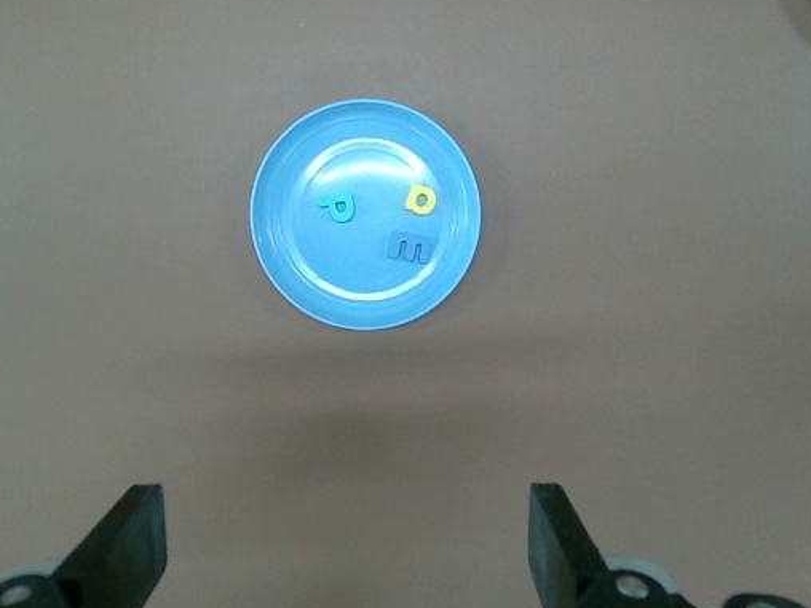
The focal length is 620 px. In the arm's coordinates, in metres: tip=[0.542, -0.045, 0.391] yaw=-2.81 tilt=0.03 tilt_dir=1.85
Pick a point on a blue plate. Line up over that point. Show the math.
Blue plate: at (352, 286)
Going straight down, the gripper lands at: (377, 280)
Gap right in the image ≈ -0.023 m
Gap up in the image ≈ -0.005 m
Image right, in the arm's axes = (cos(yaw), sin(yaw)) = (cos(-2.81), sin(-2.81)) = (-0.946, -0.326)
Image up, in the arm's axes = (-sin(yaw), cos(yaw)) = (0.326, -0.946)
Move = gap right × image right + gap up × image up = -0.023 × (-0.946, -0.326) + (-0.005) × (0.326, -0.946) = (0.020, 0.012) m
Goal = tip + move = (0.542, -0.045) + (0.020, 0.012) = (0.562, -0.033) m
Distance to move = √(0.020² + 0.012²) = 0.023 m
Lined up before moving (within 0.02 m)? 0.023 ≥ 0.02, so no
